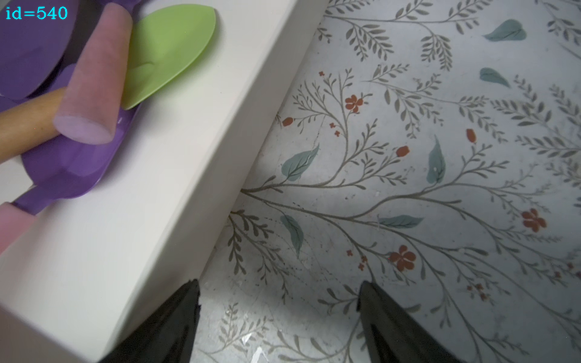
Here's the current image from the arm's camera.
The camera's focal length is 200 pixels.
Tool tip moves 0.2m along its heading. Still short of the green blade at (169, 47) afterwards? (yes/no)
no
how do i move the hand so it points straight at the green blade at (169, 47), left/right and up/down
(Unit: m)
0.07m left / 0.10m up
